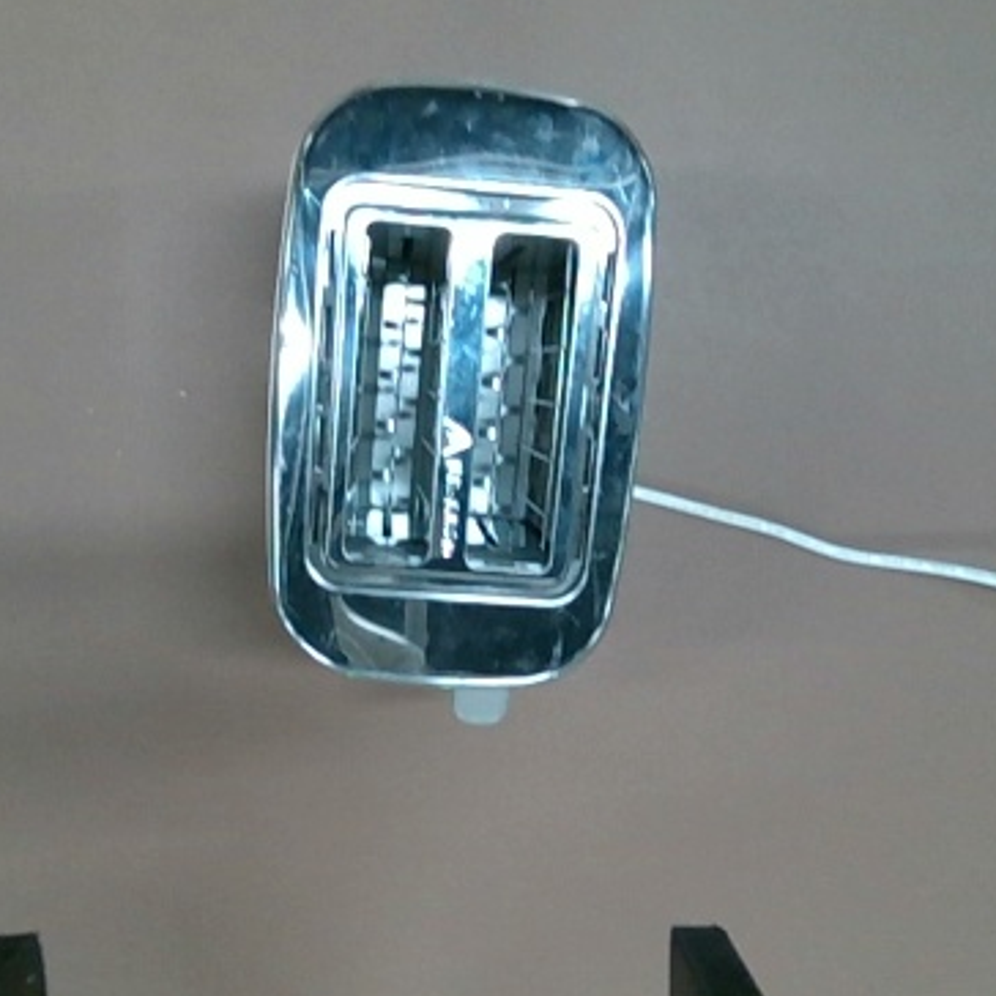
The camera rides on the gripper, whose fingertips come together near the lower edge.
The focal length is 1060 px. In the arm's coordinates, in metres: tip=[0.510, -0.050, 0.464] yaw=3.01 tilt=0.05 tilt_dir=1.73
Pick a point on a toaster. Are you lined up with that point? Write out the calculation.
Toaster: at (463, 409)
Where the gripper would land: (386, 592)
Error right in the image ≈ 0.033 m
Error up in the image ≈ 0.077 m
Image right, in the arm's axes = (cos(yaw), sin(yaw)) = (cos(3.01), sin(3.01)) = (-0.991, 0.131)
Image up, in the arm's axes = (-sin(yaw), cos(yaw)) = (-0.131, -0.991)
Move = error right * image right + error up * image up = 0.033 * (-0.991, 0.131) + 0.077 * (-0.131, -0.991) = (-0.043, -0.072) m
New position = tip + move = (0.510, -0.050) + (-0.043, -0.072) = (0.467, -0.122) m
Length of the move = sqrt((-0.043)^2 + (-0.072)^2) = 0.084 m
Lined up (within 0.02 m)? 0.084 >= 0.02, so no
